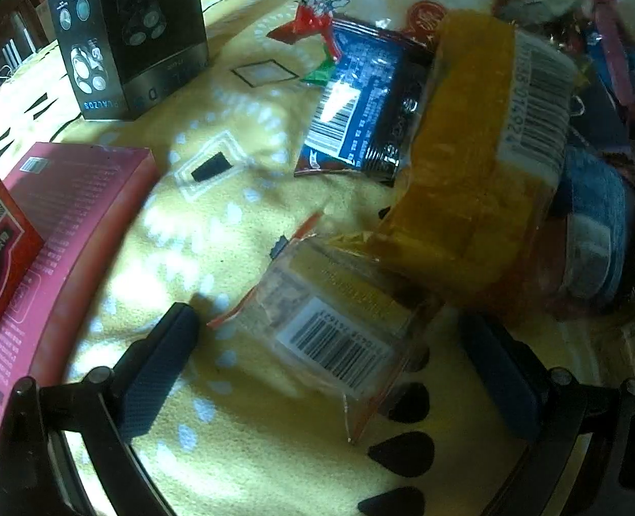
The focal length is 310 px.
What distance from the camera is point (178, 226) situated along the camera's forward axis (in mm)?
132

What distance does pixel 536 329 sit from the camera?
9.6 cm

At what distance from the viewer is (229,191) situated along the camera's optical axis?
0.458 feet

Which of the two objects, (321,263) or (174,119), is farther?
(174,119)

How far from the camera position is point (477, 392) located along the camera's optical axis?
0.290ft

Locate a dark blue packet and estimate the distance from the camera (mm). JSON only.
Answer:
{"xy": [370, 113], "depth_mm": 116}

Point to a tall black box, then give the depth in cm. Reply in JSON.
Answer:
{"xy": [125, 6], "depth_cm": 12.3}

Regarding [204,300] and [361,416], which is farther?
[204,300]

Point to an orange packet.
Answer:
(472, 175)

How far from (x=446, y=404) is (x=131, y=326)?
12.0cm

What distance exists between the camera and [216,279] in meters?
0.117

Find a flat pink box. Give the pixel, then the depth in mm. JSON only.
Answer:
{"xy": [59, 251], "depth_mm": 107}

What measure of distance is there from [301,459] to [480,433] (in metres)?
0.058

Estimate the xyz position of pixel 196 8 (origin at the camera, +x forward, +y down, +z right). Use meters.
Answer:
(0.176, -0.196, -0.100)

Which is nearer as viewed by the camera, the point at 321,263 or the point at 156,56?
the point at 321,263

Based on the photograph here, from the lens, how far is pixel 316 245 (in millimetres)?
112

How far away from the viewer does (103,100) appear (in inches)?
6.59

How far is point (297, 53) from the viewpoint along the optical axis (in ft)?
0.707

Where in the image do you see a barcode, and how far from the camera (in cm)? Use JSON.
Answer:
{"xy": [334, 333], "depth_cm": 9.5}

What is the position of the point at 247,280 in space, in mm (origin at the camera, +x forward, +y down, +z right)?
(116, 9, -26)

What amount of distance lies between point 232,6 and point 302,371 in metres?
0.480

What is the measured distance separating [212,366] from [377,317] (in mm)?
59
